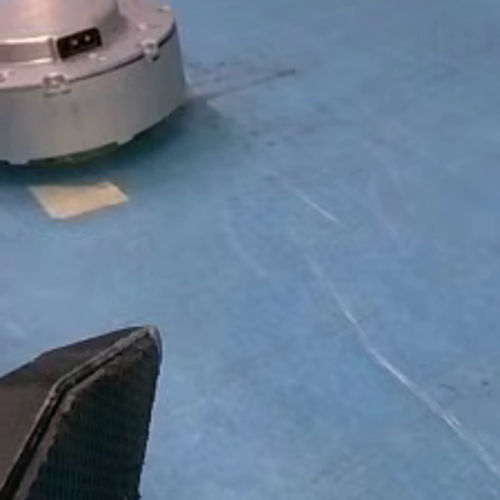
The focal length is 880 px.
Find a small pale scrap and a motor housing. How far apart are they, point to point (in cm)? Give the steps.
Small pale scrap: pixel (81, 201), depth ~ 28.9 cm
Motor housing: pixel (47, 76), depth ~ 28.7 cm
Offset across the image ~ 4.2 cm
Depth offset = 28.9 - 28.7 = 0.2 cm
Distance = sqrt(offset across the image**2 + depth offset**2) = sqrt(4.2**2 + 0.2**2) = 4.2 cm
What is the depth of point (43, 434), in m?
0.07
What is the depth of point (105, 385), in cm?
8.3
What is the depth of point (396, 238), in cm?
26.0
